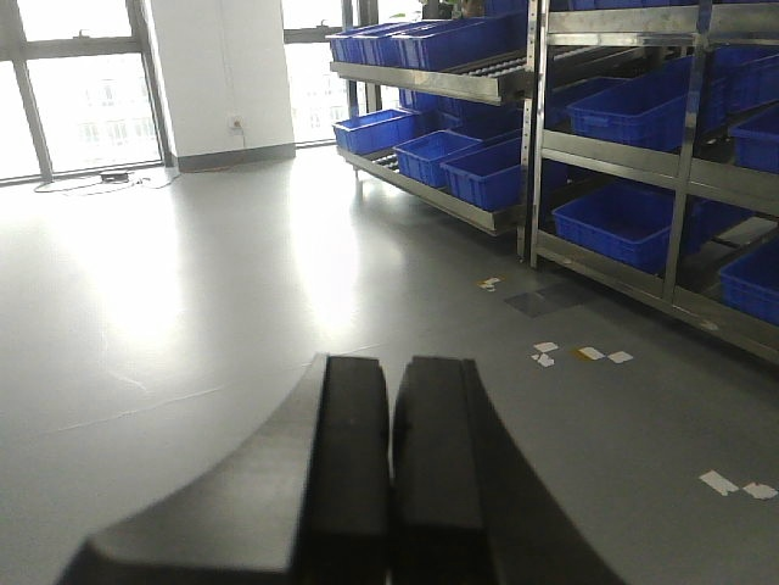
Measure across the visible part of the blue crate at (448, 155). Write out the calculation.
Actual size ~ 45.1 cm
Endpoints: (400, 172), (481, 144)
Size in pixels = sqrt((481 - 400)**2 + (172 - 144)**2) = 86 px
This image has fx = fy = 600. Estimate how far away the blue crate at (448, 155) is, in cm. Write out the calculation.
Depth = focal length * actual size / size in pixels = 600 * 45.1 / 86 = 314.7 cm
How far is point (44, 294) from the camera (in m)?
2.58
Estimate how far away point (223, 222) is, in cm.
332.7
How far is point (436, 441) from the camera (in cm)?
8.8
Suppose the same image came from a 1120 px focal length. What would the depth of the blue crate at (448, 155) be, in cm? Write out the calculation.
Depth = focal length * actual size / size in pixels = 1120 * 45.1 / 86 = 587.3 cm
